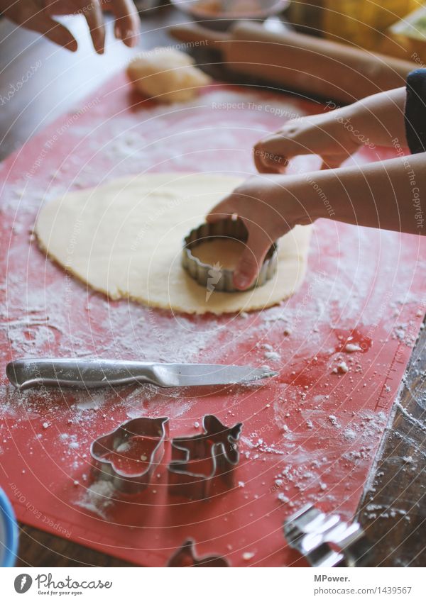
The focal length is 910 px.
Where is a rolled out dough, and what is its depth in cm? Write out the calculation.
Pixel: (152, 241)
Edge pixels: (37, 220), (303, 273)
Size in pixels = √((303 − 37)² + (273 − 220)²) = 271 px
Actual size ≈ 23.5 cm
Depth = focal length × actual size / size in pixels = 910 × 23.5 / 271 = 78.9 cm
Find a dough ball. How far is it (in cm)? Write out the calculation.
Pixel: (166, 75)
Edge pixels: (127, 68), (208, 83)
Size in pixels = √((208 − 127)² + (83 − 68)²) = 82 px
Actual size ≈ 8.7 cm
Depth = focal length × actual size / size in pixels = 910 × 8.7 / 82 = 96.5 cm
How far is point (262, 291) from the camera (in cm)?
74.1
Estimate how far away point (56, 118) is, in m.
0.925
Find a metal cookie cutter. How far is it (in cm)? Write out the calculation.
Pixel: (216, 271)
Edge pixels: (183, 248), (276, 267)
Size in pixels = √((276 − 183)² + (267 − 248)²) = 95 px
Actual size ≈ 7.7 cm
Depth = focal length × actual size / size in pixels = 910 × 7.7 / 95 = 73.8 cm
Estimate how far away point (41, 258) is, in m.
0.775
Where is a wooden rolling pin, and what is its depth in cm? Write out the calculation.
Pixel: (302, 62)
Edge pixels: (170, 30), (404, 83)
Size in pixels = √((404 − 170)² + (83 − 30)²) = 240 px
Actual size ≈ 25.4 cm
Depth = focal length × actual size / size in pixels = 910 × 25.4 / 240 = 96.3 cm
